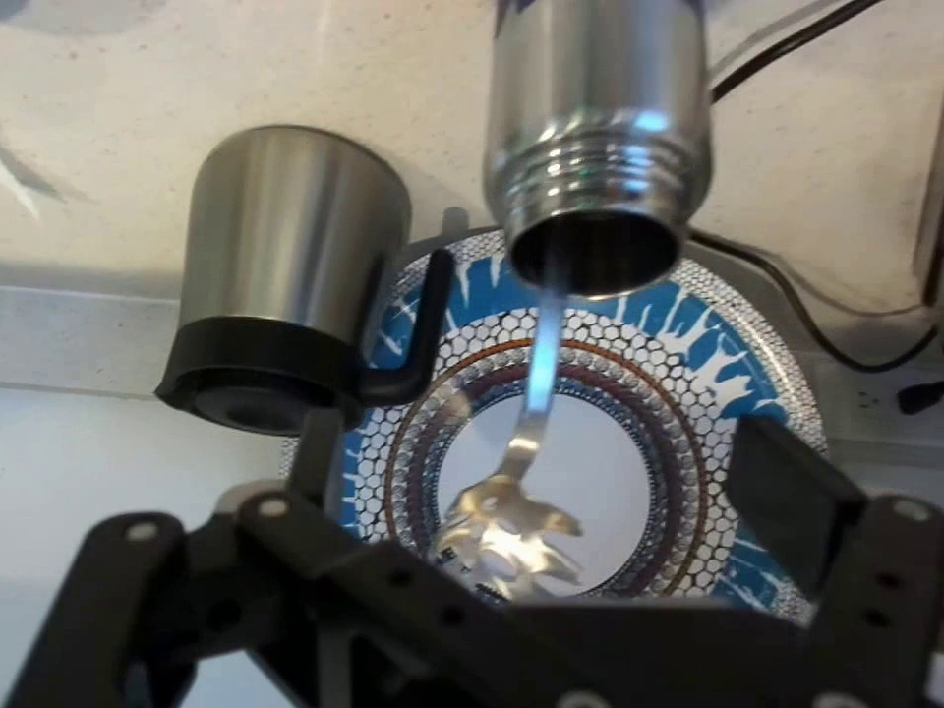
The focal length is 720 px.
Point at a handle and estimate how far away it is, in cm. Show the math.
Location: (391, 386)
Edges: (378, 406), (451, 284)
Apparent span = sqrt((451 - 378)^2 + (406 - 284)^2) = 142 px
True span ≈ 10.0 cm
Distance from the camera = focal length * true span / apparent span = 720 * 10.0 / 142 = 50.7 cm
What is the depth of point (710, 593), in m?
0.571
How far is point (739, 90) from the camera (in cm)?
42.1
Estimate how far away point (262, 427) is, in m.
0.494
